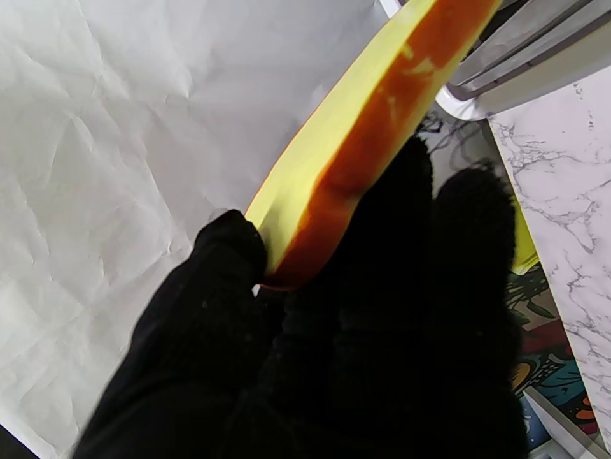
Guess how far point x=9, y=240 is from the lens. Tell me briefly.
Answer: Roughly 567 millimetres from the viewpoint.
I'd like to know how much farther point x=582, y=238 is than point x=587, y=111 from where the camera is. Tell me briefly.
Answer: That's about 94 millimetres.
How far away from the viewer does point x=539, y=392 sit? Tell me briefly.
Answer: Roughly 969 millimetres from the viewpoint.
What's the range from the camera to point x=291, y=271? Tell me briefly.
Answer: Depth: 96 millimetres.
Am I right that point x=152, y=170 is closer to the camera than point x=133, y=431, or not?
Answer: No
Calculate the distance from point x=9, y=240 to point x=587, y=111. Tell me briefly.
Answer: About 812 millimetres, straight-line.
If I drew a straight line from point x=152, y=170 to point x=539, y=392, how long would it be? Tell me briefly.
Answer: They're about 1134 millimetres apart.
